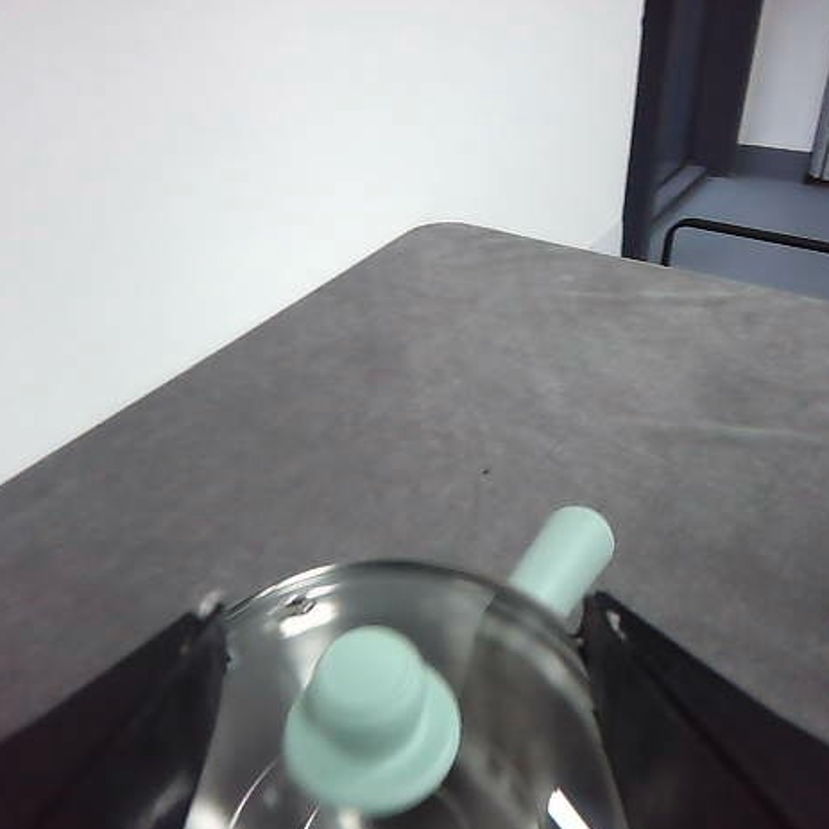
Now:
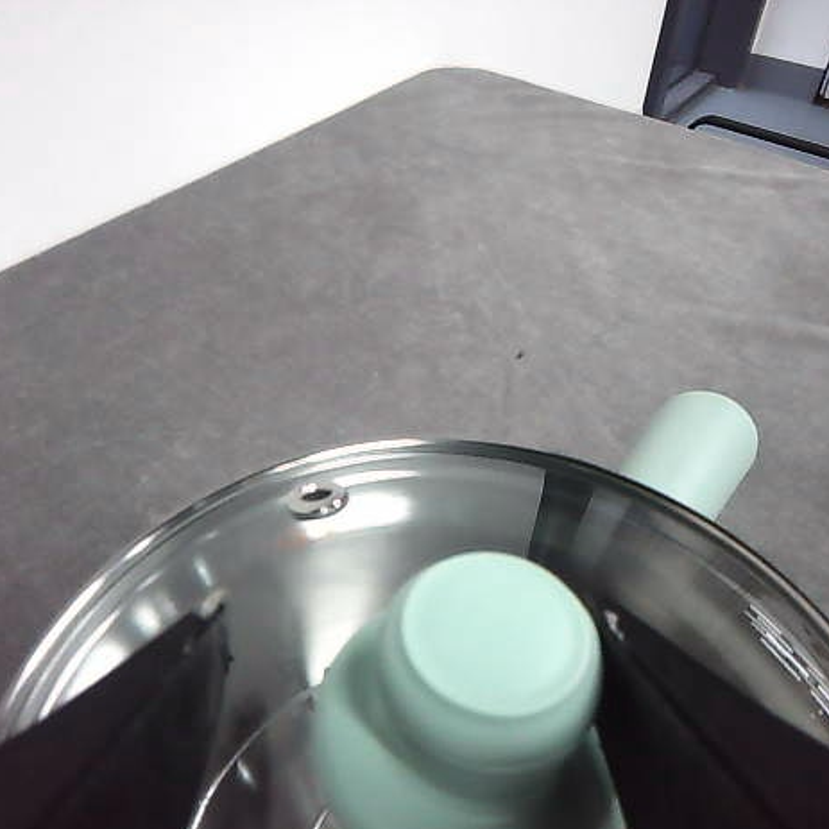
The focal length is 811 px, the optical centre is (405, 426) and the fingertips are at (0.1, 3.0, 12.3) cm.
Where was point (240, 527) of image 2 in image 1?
[250, 627]
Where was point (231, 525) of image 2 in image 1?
[244, 626]
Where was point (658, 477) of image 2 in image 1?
[529, 575]
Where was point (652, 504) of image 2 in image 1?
[508, 597]
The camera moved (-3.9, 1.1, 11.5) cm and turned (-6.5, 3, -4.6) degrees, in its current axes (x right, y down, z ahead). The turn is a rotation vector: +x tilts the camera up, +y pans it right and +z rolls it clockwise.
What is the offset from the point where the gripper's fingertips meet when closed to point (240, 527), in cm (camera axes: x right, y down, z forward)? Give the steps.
Same point in image 1: (250, 627)
Lens distortion: small
Without the rotation = (250, 627) rotated by (6.5, -3, 4.6) degrees = (197, 519)
Shift in x = 197 - 240 = -43 px
Pixels from centre = 197 - 405 = -208 px
Depth = (focal length * move right - pixels from centre * move ahead) / shift = (811 * (-3.9) - (-208) * 11.5) / (-43) = (-3162.9 - (-2392)) / (-43) = -770.9 / (-43) = 17.9 cm
Right of the camera = (x - centre x) * depth / focal length = (240 - 405) * 17.9 / 811 = -3.6 cm
Down from the camera = (y - centre y) * depth / focal length = (527 - 426) * 17.9 / 811 = 2.2 cm
From the fingertips = (right, down, depth) - fingertips = (-3.6, 2.2, 17.9) - (0.1, 3.0, 12.3) = (-3.7, -0.8, 5.6) cm
Between the fingers? no
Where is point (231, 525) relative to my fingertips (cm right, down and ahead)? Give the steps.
Same point in image 1: (244, 626)
Lens distortion: small
Without the rotation = (244, 626) rotated by (6.5, -3, 4.6) degrees = (191, 518)
Shift in x = 191 - 231 = -40 px
Pixels from centre = 191 - 405 = -214 px
Depth = (focal length * move right - pixels from centre * move ahead) / shift = (811 * (-3.9) - (-214) * 11.5) / (-40) = (-3162.9 - (-2461)) / (-40) = -701.9 / (-40) = 17.5 cm
Right of the camera = (x - centre x) * depth / focal length = (231 - 405) * 17.5 / 811 = -3.8 cm
Down from the camera = (y - centre y) * depth / focal length = (525 - 426) * 17.5 / 811 = 2.1 cm
From the fingertips = (right, down, depth) - fingertips = (-3.8, 2.1, 17.5) - (0.1, 3.0, 12.3) = (-3.9, -0.9, 5.2) cm
Between the fingers? no
